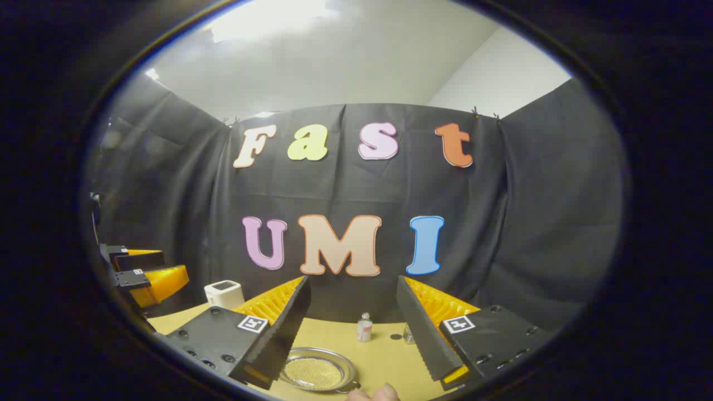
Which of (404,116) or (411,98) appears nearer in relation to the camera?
(404,116)

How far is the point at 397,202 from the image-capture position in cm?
78.7

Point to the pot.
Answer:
(317,371)

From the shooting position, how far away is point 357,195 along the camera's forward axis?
800 millimetres

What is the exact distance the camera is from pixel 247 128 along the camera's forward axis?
0.887 meters

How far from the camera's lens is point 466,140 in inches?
33.07

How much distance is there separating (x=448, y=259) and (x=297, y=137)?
1.042m

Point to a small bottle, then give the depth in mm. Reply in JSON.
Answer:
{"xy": [364, 328], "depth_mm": 536}

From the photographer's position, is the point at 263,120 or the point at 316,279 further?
the point at 263,120

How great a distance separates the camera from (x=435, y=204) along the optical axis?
0.779 m

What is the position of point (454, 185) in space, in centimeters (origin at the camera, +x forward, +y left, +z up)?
(79.2, -48.5, 11.3)

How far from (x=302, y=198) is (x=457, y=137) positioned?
36.34 inches

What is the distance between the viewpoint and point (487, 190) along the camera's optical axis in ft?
2.525

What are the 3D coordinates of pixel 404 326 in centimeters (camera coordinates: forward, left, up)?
(68.6, -23.6, -69.1)

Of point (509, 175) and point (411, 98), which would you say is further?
point (411, 98)

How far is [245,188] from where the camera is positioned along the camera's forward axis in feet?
2.697

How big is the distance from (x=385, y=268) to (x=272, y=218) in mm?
592

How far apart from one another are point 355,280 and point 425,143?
0.840m

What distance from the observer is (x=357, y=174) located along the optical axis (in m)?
0.820
